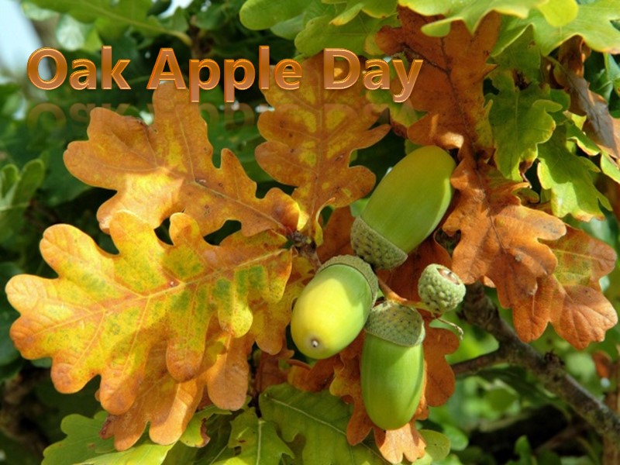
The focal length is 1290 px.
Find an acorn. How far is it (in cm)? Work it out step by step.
Location: (393, 365)
Opposite edges: (390, 428), (394, 303)
Apparent span = sqrt((394 - 390)**2 + (428 - 303)**2) = 125 px
True span ~ 3.2 cm
Distance from the camera = focal length * true span / apparent span = 1290 * 3.2 / 125 = 33.0 cm
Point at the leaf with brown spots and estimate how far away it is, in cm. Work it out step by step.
Location: (146, 306)
Opposite edges: (13, 325), (283, 290)
Apparent span = sqrt((283 - 13)**2 + (325 - 290)**2) = 272 px
True span ~ 7.0 cm
Distance from the camera = focal length * true span / apparent span = 1290 * 7.0 / 272 = 33.2 cm
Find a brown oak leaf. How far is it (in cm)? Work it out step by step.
Location: (171, 171)
Opposite edges: (71, 143), (297, 218)
Apparent span = sqrt((297 - 71)**2 + (218 - 143)**2) = 238 px
True span ~ 6.4 cm
Distance from the camera = focal length * true span / apparent span = 1290 * 6.4 / 238 = 34.7 cm
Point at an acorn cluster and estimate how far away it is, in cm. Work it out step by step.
Location: (358, 287)
Opposite edges: (372, 420), (416, 150)
Apparent span = sqrt((416 - 372)**2 + (420 - 150)**2) = 274 px
True span ~ 7.1 cm
Distance from the camera = focal length * true span / apparent span = 1290 * 7.1 / 274 = 33.4 cm
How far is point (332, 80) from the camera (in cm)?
35.9
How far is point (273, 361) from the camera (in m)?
0.390
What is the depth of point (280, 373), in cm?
38.9
